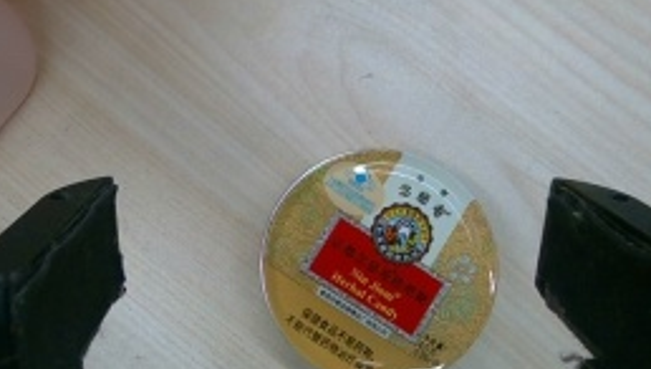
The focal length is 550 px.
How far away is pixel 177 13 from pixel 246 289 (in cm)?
9.8

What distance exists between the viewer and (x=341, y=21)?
0.19 meters

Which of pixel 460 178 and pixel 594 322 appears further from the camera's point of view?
pixel 460 178

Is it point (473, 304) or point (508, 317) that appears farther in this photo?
point (508, 317)

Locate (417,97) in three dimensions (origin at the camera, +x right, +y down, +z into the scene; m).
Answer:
(0.031, -0.030, 0.193)

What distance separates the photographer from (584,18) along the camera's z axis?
0.20m

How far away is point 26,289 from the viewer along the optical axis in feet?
0.21

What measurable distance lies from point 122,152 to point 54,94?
0.102ft

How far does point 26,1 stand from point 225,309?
12.7 cm

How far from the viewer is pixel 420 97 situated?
0.633ft

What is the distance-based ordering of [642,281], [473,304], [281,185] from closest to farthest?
[642,281], [473,304], [281,185]

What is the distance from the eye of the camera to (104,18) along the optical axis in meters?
0.18

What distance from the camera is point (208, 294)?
7.16 inches

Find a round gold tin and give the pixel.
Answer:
(379, 269)

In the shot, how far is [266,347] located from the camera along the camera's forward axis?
18.3 cm

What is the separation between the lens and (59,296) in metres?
0.07

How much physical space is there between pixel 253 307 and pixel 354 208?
0.05 meters

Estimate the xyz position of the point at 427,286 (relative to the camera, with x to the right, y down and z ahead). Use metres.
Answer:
(0.030, 0.030, 0.165)
